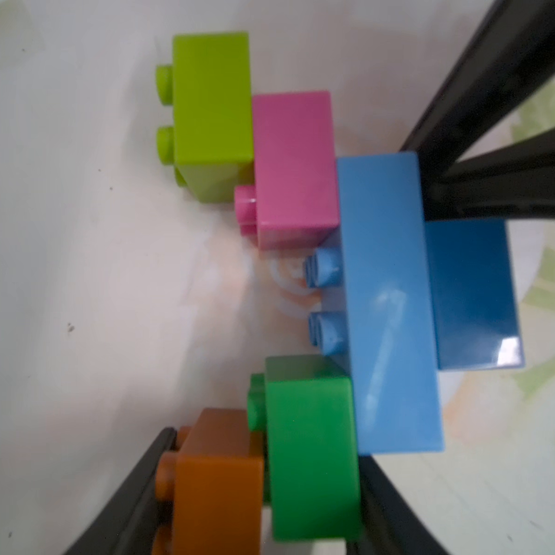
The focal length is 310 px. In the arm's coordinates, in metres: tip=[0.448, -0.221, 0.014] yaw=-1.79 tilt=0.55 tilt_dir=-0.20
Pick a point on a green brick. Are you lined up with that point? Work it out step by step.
Green brick: pixel (310, 416)
Where the gripper would land: (259, 445)
Gap right in the image ≈ 0.013 m
Gap up in the image ≈ 0.015 m
Image right, in the arm's axes = (cos(yaw), sin(yaw)) = (cos(-1.79), sin(-1.79)) = (-0.217, -0.976)
Image up, in the arm's axes = (-sin(yaw), cos(yaw)) = (0.976, -0.217)
Move = gap right × image right + gap up × image up = 0.013 × (-0.217, -0.976) + 0.015 × (0.976, -0.217) = (0.012, -0.016) m
New position = tip + move = (0.448, -0.221) + (0.012, -0.016) = (0.460, -0.237) m
Length of the move = √(0.012² + (-0.016)²) = 0.02000 m
Lined up (within 0.02 m)? 0.02000 ≥ 0.02, so no
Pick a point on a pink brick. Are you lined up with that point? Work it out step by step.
Pink brick: pixel (294, 215)
Where the gripper would land: (259, 445)
Gap right in the image ≈ 0.010 m
Gap up in the image ≈ 0.062 m
Image right, in the arm's axes = (cos(yaw), sin(yaw)) = (cos(-1.79), sin(-1.79)) = (-0.217, -0.976)
Image up, in the arm's axes = (-sin(yaw), cos(yaw)) = (0.976, -0.217)
Move = gap right × image right + gap up × image up = 0.010 × (-0.217, -0.976) + 0.062 × (0.976, -0.217) = (0.058, -0.023) m
New position = tip + move = (0.448, -0.221) + (0.058, -0.023) = (0.506, -0.244) m
Length of the move = √(0.058² + (-0.023)²) = 0.062 m
Lined up (within 0.02 m)? 0.062 ≥ 0.02, so no
